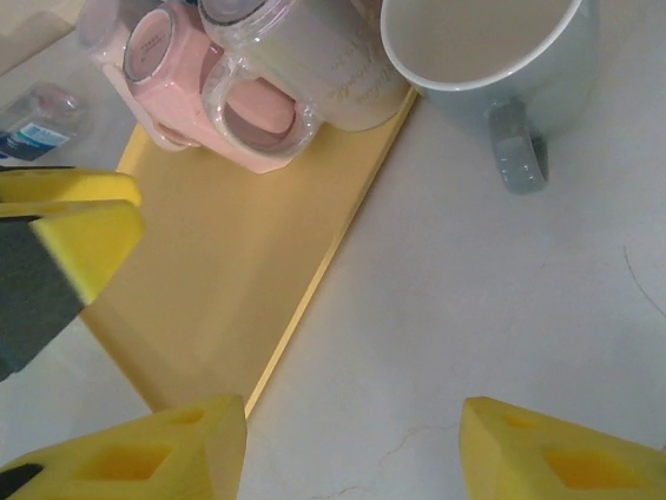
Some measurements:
> Could the gripper sweep through the whole left half of the photo and hit the pink mug seen at (173, 64)?
a) no
b) yes
b)
> From the camera's view, to catch the pink mug seen at (173, 64) before it topples sideways into the upright grey mug seen at (490, 39), put the support on its left or right side?
a) left
b) right
b)
> When the gripper slides sideways to push the upright grey mug seen at (490, 39), which side of the gripper trails, right or left, from the camera's view?
a) right
b) left
b)
